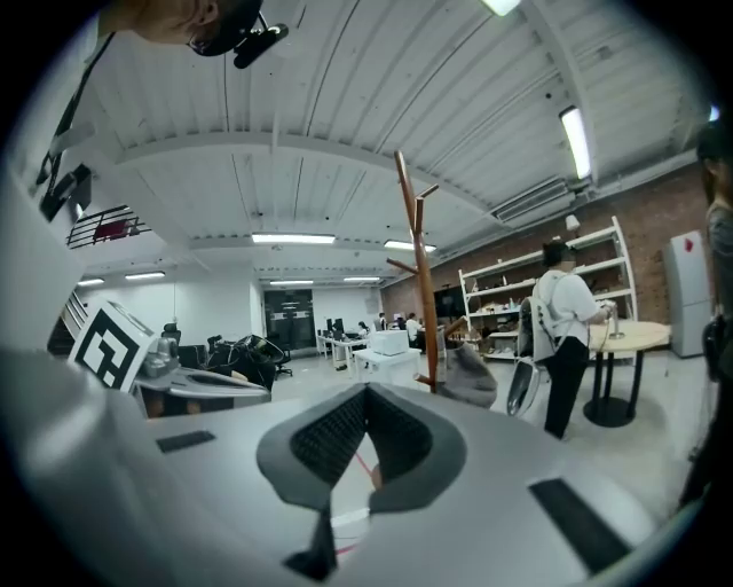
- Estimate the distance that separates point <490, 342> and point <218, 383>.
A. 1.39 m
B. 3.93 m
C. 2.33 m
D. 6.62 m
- B
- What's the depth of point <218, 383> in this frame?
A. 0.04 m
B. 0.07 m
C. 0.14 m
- C
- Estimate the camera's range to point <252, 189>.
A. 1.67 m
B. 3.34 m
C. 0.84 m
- A
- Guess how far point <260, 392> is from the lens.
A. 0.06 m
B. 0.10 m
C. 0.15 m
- C
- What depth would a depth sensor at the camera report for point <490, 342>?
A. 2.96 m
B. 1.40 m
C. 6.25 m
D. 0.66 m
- A
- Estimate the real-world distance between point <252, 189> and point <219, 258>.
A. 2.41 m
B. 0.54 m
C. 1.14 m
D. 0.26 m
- A
